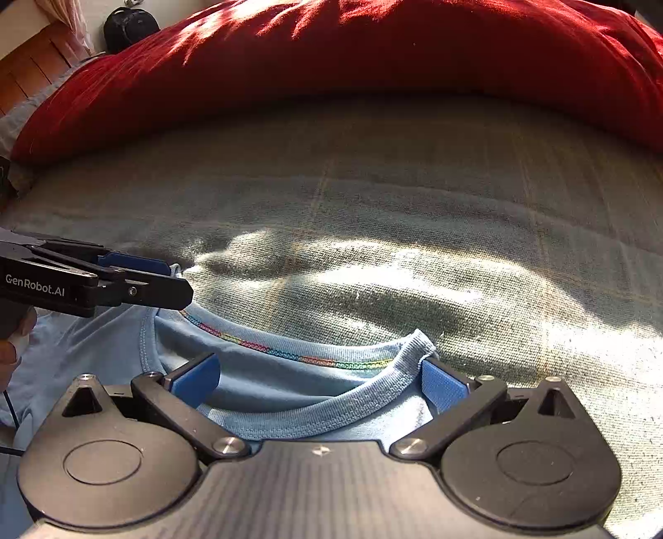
Figure out whether pixel (234,268) or pixel (73,180) is nearer the camera. Reply in plain English. That would be pixel (234,268).
which one closer to camera, pixel (165,315) or pixel (383,137)? Reply in plain English. The nearer one is pixel (165,315).
What's the distance from my viewpoint to pixel (580,195)? Reply in plain English. Estimated at 17.1 cm.
